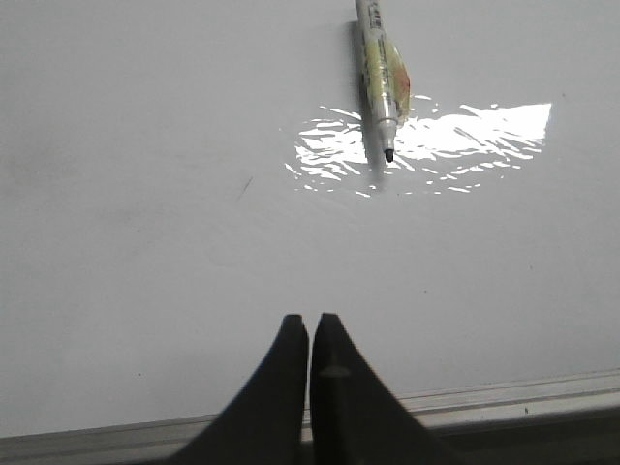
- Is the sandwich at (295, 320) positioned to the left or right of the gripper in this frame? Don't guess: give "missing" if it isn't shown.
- missing
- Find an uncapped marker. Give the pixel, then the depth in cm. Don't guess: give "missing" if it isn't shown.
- (380, 73), 29.0 centimetres
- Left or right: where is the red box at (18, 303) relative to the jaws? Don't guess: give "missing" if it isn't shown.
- missing
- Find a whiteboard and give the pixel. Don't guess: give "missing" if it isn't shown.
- (146, 194)
